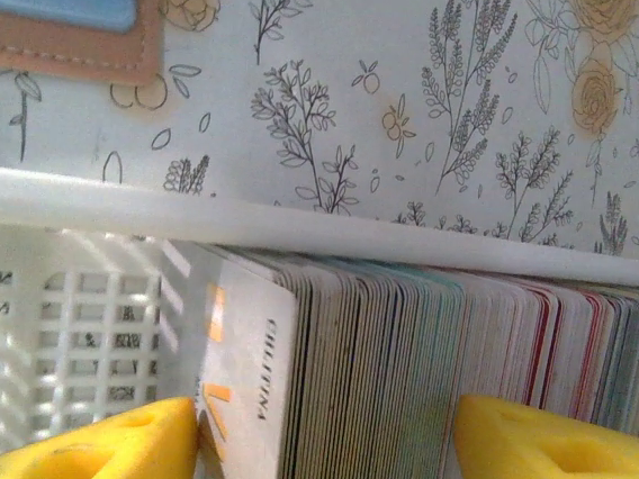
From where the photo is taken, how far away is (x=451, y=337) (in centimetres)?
8.9

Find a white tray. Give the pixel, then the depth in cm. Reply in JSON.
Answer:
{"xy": [72, 211], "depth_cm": 7.1}

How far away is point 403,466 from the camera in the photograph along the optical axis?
0.290 ft

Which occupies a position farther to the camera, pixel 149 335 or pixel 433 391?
pixel 149 335

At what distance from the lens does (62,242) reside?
0.105 metres

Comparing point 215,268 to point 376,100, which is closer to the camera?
point 215,268

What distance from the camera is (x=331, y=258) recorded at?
0.092 metres

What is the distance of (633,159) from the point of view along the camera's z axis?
19.5cm

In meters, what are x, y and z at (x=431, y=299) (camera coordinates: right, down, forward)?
(0.022, 0.012, 0.085)

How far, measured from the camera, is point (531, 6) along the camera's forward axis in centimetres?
15.7

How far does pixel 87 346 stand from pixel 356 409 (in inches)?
2.87

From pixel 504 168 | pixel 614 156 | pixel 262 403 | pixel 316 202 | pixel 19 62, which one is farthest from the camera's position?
pixel 614 156

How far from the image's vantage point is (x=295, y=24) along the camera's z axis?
4.82 inches

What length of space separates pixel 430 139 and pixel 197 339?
0.324 ft

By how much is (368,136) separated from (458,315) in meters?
0.069

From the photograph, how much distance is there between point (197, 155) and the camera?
11.7cm

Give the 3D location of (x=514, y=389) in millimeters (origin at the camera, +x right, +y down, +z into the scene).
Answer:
(45, 35, 100)

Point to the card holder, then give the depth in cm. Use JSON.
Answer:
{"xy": [50, 43], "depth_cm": 9.9}

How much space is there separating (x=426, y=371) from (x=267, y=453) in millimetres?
35
